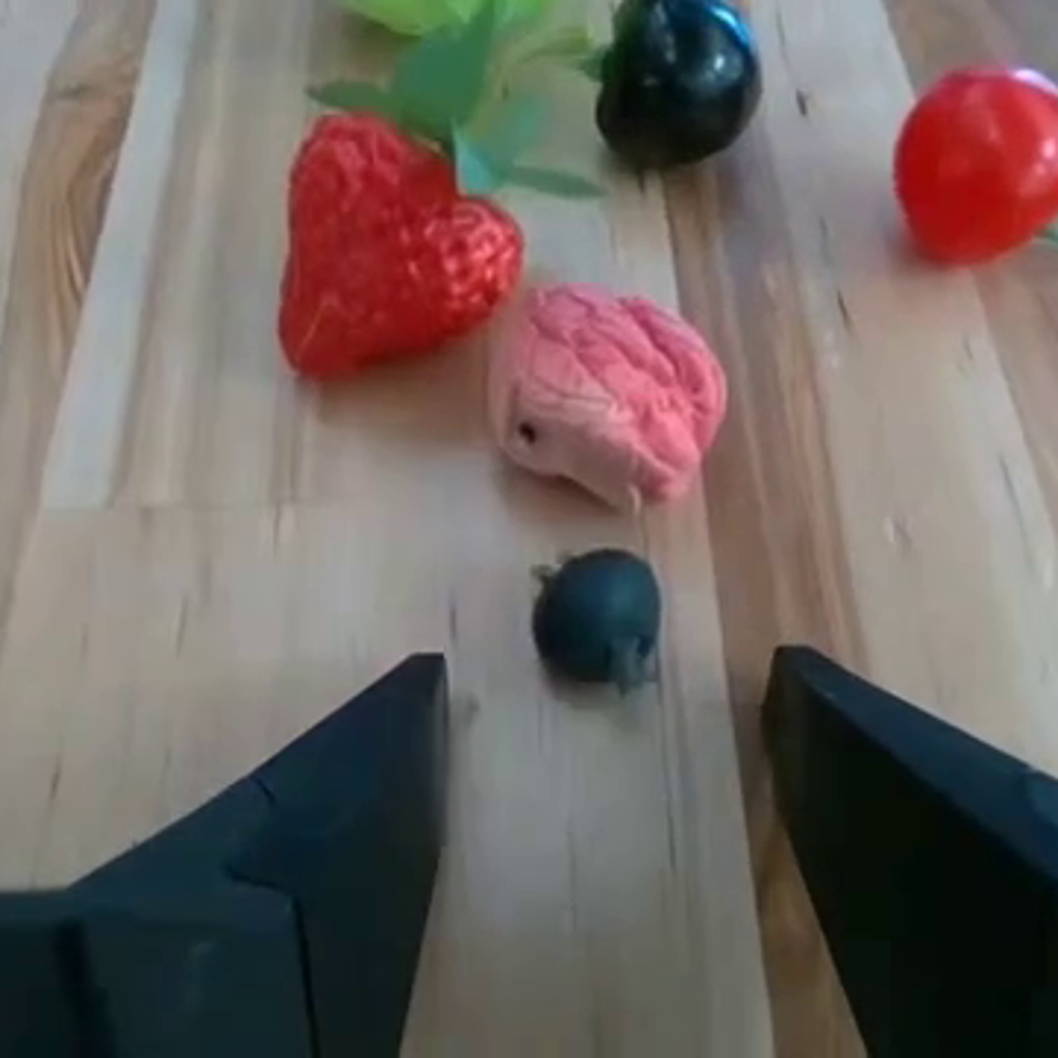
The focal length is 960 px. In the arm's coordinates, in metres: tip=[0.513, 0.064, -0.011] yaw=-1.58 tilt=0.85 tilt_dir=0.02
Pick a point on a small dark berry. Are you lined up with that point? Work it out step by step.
Small dark berry: pixel (598, 615)
Going straight down, the gripper lands at: (624, 691)
Gap right in the image ~ -0.003 m
Gap up in the image ~ 0.006 m
Image right, in the arm's axes = (cos(yaw), sin(yaw)) = (cos(-1.58), sin(-1.58)) = (-0.009, -1.000)
Image up, in the arm's axes = (-sin(yaw), cos(yaw)) = (1.000, -0.009)
Move = gap right * image right + gap up * image up = -0.003 * (-0.009, -1.000) + 0.006 * (1.000, -0.009) = (0.006, 0.003) m
Goal = tip + move = (0.513, 0.064) + (0.006, 0.003) = (0.519, 0.067) m
Distance to move = sqrt(0.006**2 + 0.003**2) = 0.007 m
Lined up (within 0.02 m)? 0.007 < 0.02, so yes
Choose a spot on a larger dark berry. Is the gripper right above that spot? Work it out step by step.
Larger dark berry: pixel (677, 72)
Going straight down, the gripper lands at: (624, 691)
Gap right in the image ~ 0.010 m
Gap up in the image ~ 0.087 m
Image right, in the arm's axes = (cos(yaw), sin(yaw)) = (cos(-1.58), sin(-1.58)) = (-0.009, -1.000)
Image up, in the arm's axes = (-sin(yaw), cos(yaw)) = (1.000, -0.009)
Move = gap right * image right + gap up * image up = 0.010 * (-0.009, -1.000) + 0.087 * (1.000, -0.009) = (0.087, -0.011) m
Goal = tip + move = (0.513, 0.064) + (0.087, -0.011) = (0.600, 0.053) m
Distance to move = sqrt(0.087**2 + (-0.011)**2) = 0.088 m
Lined up (within 0.02 m)? 0.088 >= 0.02, so no
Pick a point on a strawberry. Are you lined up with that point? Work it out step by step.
Strawberry: pixel (389, 242)
Going straight down, the gripper lands at: (624, 691)
Gap right in the image ~ -0.027 m
Gap up in the image ~ 0.049 m
Image right, in the arm's axes = (cos(yaw), sin(yaw)) = (cos(-1.58), sin(-1.58)) = (-0.009, -1.000)
Image up, in the arm's axes = (-sin(yaw), cos(yaw)) = (1.000, -0.009)
Move = gap right * image right + gap up * image up = -0.027 * (-0.009, -1.000) + 0.049 * (1.000, -0.009) = (0.049, 0.027) m
Goal = tip + move = (0.513, 0.064) + (0.049, 0.027) = (0.562, 0.091) m
Distance to move = sqrt(0.049**2 + 0.027**2) = 0.056 m
Lined up (within 0.02 m)? 0.056 >= 0.02, so no
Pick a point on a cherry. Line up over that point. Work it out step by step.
Cherry: pixel (988, 157)
Going straight down, the gripper lands at: (624, 691)
Gap right in the image ~ 0.050 m
Gap up in the image ~ 0.068 m
Image right, in the arm's axes = (cos(yaw), sin(yaw)) = (cos(-1.58), sin(-1.58)) = (-0.009, -1.000)
Image up, in the arm's axes = (-sin(yaw), cos(yaw)) = (1.000, -0.009)
Move = gap right * image right + gap up * image up = 0.050 * (-0.009, -1.000) + 0.068 * (1.000, -0.009) = (0.068, -0.051) m
Goal = tip + move = (0.513, 0.064) + (0.068, -0.051) = (0.581, 0.013) m
Distance to move = sqrt(0.068**2 + (-0.051)**2) = 0.085 m
Lined up already (within 0.02 m)? 0.085 >= 0.02, so no
